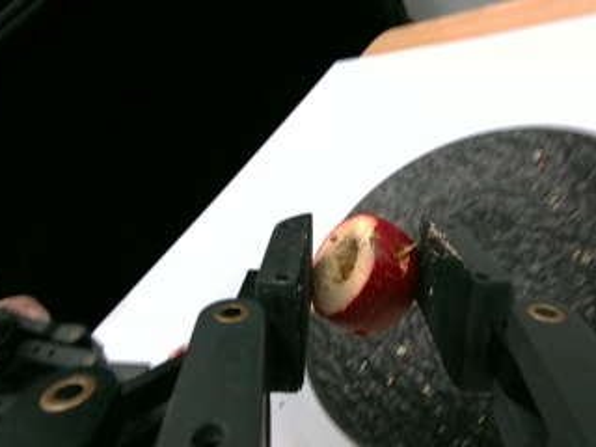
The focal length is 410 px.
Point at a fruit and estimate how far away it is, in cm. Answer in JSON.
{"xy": [365, 263], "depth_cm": 8.7}
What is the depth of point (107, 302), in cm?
106.5
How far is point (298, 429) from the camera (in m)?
0.24
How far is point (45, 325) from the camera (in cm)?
21.6
